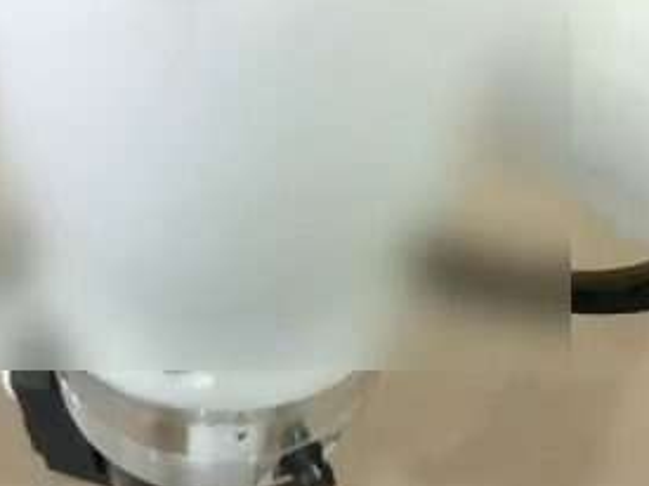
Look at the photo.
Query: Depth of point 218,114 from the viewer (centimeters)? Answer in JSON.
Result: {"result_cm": 12.1}
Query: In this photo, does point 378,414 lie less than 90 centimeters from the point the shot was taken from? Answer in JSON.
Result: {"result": true}
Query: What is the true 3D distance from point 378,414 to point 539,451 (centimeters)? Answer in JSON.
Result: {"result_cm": 9.7}
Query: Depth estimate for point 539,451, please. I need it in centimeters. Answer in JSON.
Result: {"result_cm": 47.9}
